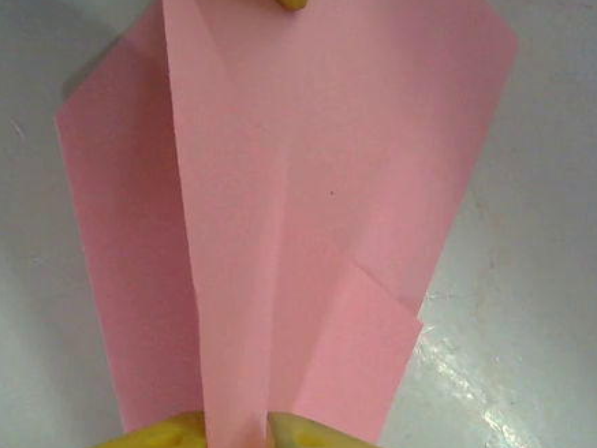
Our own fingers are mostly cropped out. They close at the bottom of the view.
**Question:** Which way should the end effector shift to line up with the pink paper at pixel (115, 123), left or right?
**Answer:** I'd say left.

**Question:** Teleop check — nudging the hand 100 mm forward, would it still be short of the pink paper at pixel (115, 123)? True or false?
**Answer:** false

